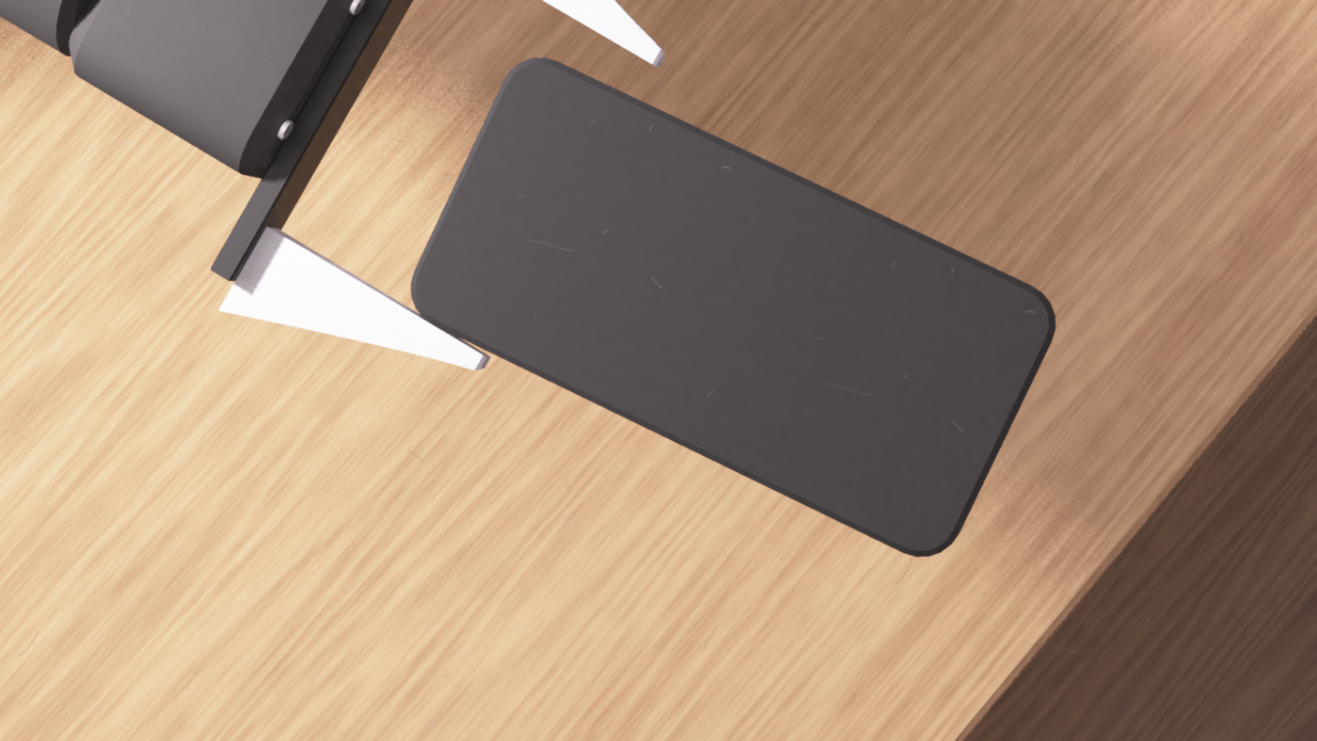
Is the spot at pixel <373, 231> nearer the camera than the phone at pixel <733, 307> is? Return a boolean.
false
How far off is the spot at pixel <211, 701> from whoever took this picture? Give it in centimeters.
around 112.0 centimeters
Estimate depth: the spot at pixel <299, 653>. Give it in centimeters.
around 112.4 centimeters
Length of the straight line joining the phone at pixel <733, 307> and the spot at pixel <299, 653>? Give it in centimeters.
around 35.4 centimeters
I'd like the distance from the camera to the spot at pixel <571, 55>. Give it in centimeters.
around 116.9 centimeters
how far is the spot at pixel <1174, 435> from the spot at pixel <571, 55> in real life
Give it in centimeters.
around 23.9 centimeters
